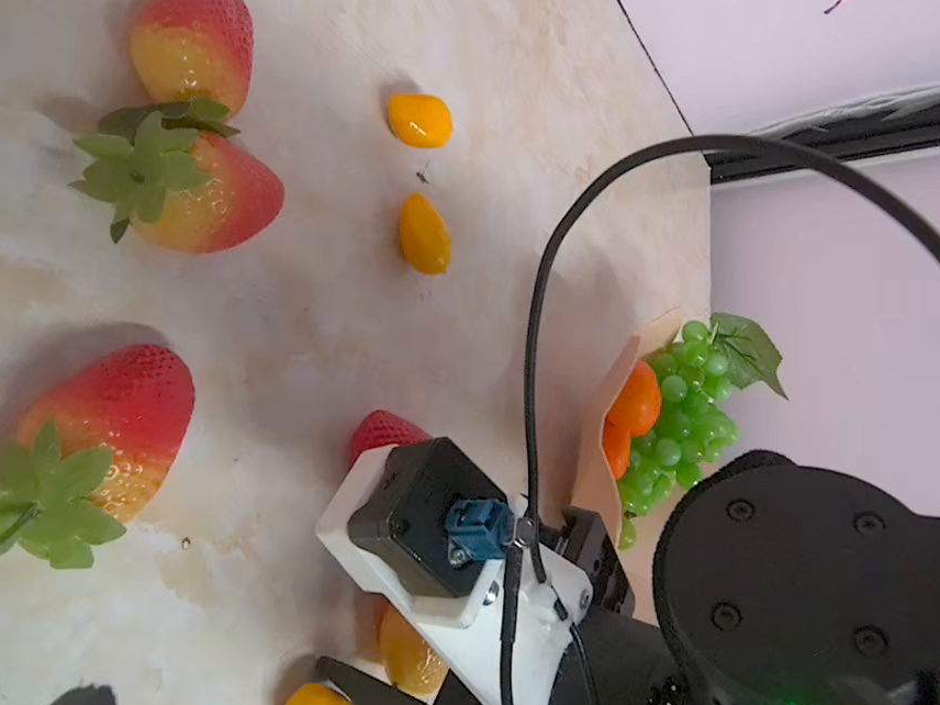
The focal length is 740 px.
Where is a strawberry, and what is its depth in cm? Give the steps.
Pixel: (96, 439)
Edge pixels: (22, 417), (131, 518)
Size in the image = √((131 - 22)² + (518 - 417)²) = 149 px
Real size ≈ 3.7 cm
Depth = focal length · real size / size in the image = 740 · 3.7 / 149 = 18.4 cm
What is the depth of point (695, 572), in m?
0.17
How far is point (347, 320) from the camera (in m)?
0.32
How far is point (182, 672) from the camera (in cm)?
24.2
